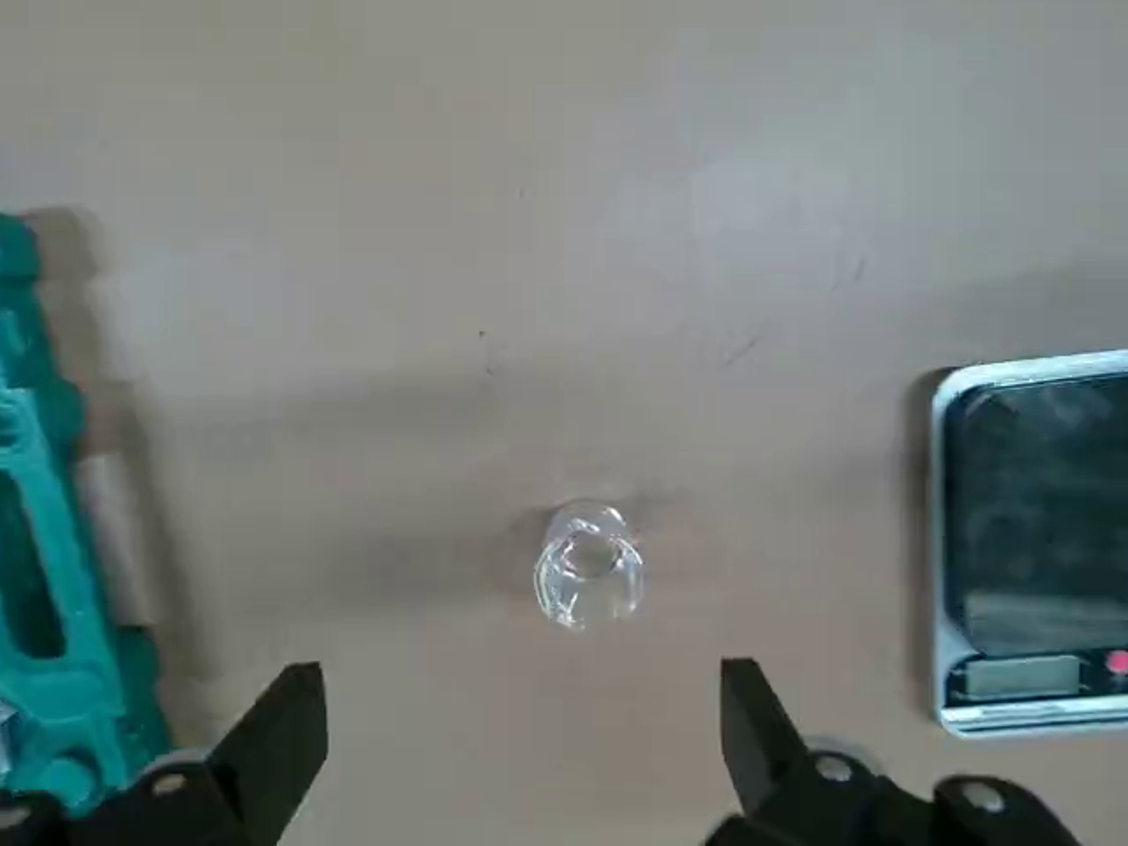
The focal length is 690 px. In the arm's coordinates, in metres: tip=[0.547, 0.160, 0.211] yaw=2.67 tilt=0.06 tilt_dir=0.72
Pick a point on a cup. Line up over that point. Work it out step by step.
Cup: pixel (589, 563)
Spot straight below the gripper: (559, 464)
Offset right in the image ≈ 0.015 m
Offset up in the image ≈ -0.054 m
Image right, in the arm's axes = (cos(yaw), sin(yaw)) = (cos(2.67), sin(2.67)) = (-0.891, 0.454)
Image up, in the arm's axes = (-sin(yaw), cos(yaw)) = (-0.454, -0.891)
Move = offset right · image right + offset up · image up = 0.015 · (-0.891, 0.454) + (-0.054) · (-0.454, -0.891) = (0.011, 0.055) m
Goal = tip + move = (0.547, 0.160) + (0.011, 0.055) = (0.558, 0.215) m
Distance to move = √(0.011² + 0.055²) = 0.056 m
Lined up already (within 0.02 m)? 0.056 ≥ 0.02, so no
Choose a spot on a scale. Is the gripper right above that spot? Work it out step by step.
Scale: pixel (1038, 549)
Spot straight below the gripper: (559, 464)
Offset right in the image ≈ 0.239 m
Offset up in the image ≈ -0.037 m
Image right, in the arm's axes = (cos(yaw), sin(yaw)) = (cos(2.67), sin(2.67)) = (-0.891, 0.454)
Image up, in the arm's axes = (-sin(yaw), cos(yaw)) = (-0.454, -0.891)
Move = offset right · image right + offset up · image up = 0.239 · (-0.891, 0.454) + (-0.037) · (-0.454, -0.891) = (-0.196, 0.141) m
Goal = tip + move = (0.547, 0.160) + (-0.196, 0.141) = (0.351, 0.301) m
Distance to move = √((-0.196)² + 0.141²) = 0.241 m
Lined up (within 0.02 m)? 0.241 ≥ 0.02, so no
